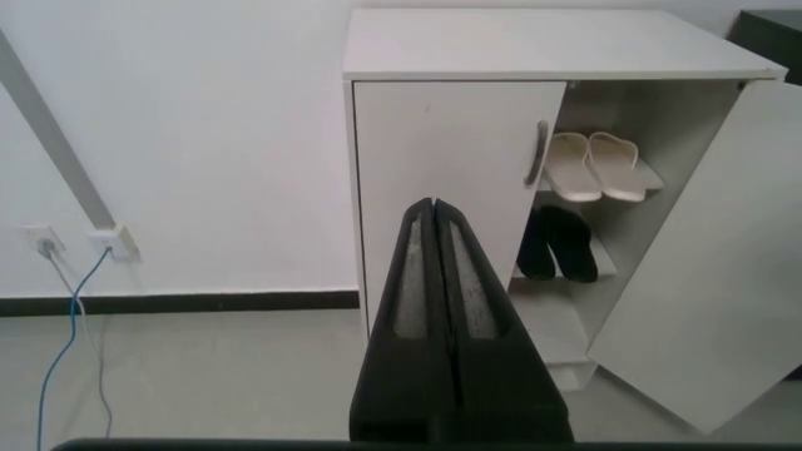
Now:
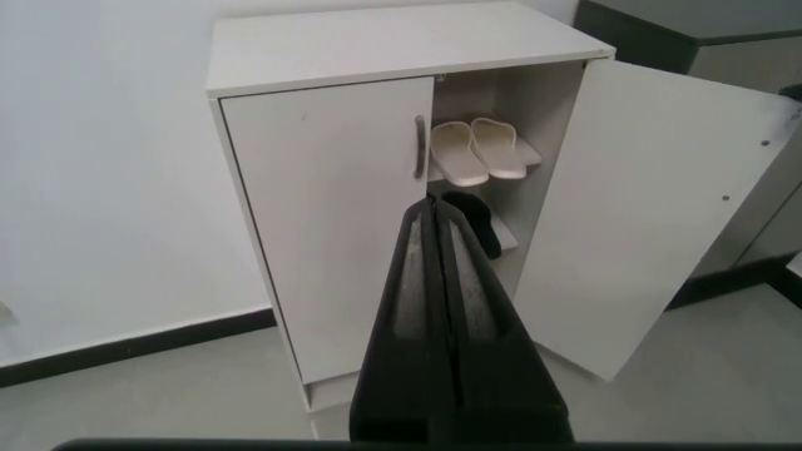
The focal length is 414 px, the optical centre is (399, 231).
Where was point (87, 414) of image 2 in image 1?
[180, 352]
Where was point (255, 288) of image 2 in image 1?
[344, 270]
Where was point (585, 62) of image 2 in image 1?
[745, 81]
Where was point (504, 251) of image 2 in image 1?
[601, 276]
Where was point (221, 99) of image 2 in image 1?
[354, 82]
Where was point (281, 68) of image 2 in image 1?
[414, 58]
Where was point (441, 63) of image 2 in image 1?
[578, 69]
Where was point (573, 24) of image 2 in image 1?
[729, 38]
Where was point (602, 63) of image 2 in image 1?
[765, 84]
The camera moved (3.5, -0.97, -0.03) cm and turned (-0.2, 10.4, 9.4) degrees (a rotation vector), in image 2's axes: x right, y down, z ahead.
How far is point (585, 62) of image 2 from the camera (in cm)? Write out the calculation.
In image 1: (745, 81)
Lens distortion: small
Corrected for the turn = (745, 81) rotated by (0.2, -10.4, -9.4) degrees = (609, 54)
Disparity in x = 609 − 585 = 24 px
Pixels from centre = 609 − 399 = 210 px
Depth = (focal length × move right − pixels from centre × move ahead) / disparity = (414 × 3.5 − 210 × (-0.03)) / 24 = (1449 − (-6.3)) / 24 = 1455.3 / 24 = 60.6 cm
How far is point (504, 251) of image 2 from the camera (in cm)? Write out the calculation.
In image 1: (601, 276)
Lens distortion: small
Corrected for the turn = (601, 276) rotated by (0.2, -10.4, -9.4) degrees = (519, 246)
Disparity in x = 519 − 504 = 15 px
Pixels from centre = 519 − 399 = 120 px
Depth = (focal length × move right − pixels from centre × move ahead) / disparity = (414 × 3.5 − 120 × (-0.03)) / 15 = (1449 − (-3.6)) / 15 = 1452.6 / 15 = 96.8 cm
